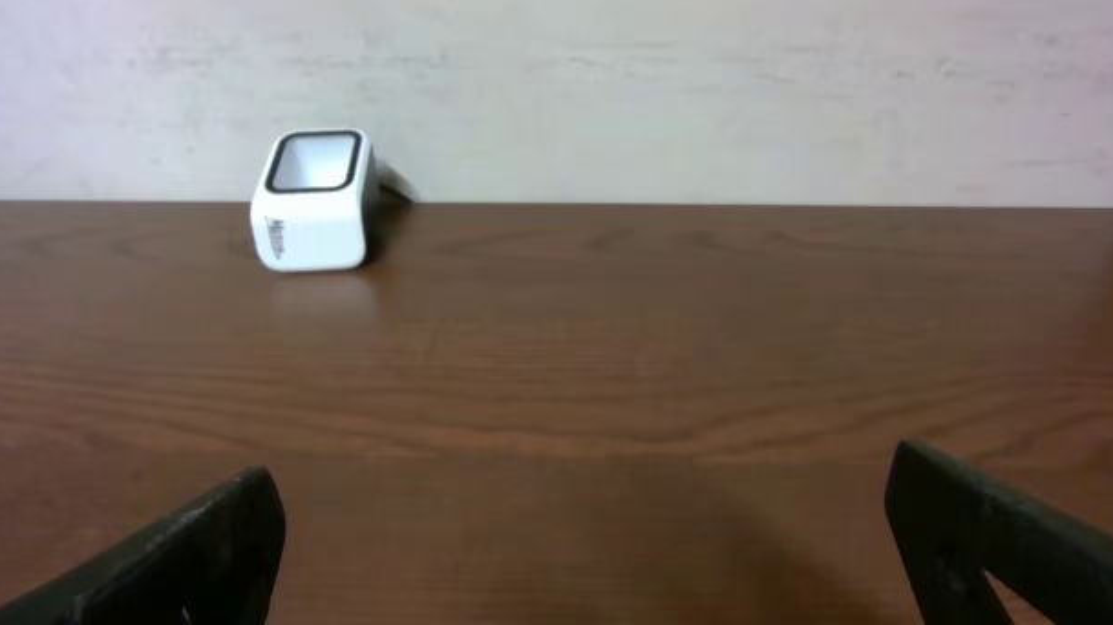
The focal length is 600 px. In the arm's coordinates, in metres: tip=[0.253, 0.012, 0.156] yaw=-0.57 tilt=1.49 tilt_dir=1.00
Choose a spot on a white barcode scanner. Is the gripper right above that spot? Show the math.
White barcode scanner: pixel (317, 194)
Where the gripper would land: below the image
Gap right in the image ≈ -0.205 m
Gap up in the image ≈ 0.379 m
Image right, in the arm's axes = (cos(yaw), sin(yaw)) = (cos(-0.57), sin(-0.57)) = (0.842, -0.540)
Image up, in the arm's axes = (-sin(yaw), cos(yaw)) = (0.540, 0.842)
Move = gap right × image right + gap up × image up = -0.205 × (0.842, -0.540) + 0.379 × (0.540, 0.842) = (0.032, 0.430) m
Target = tip + move = (0.253, 0.012) + (0.032, 0.430) = (0.285, 0.442) m
Length of the move = √(0.032² + 0.430²) = 0.431 m
Lined up (within 0.02 m)? 0.431 ≥ 0.02, so no
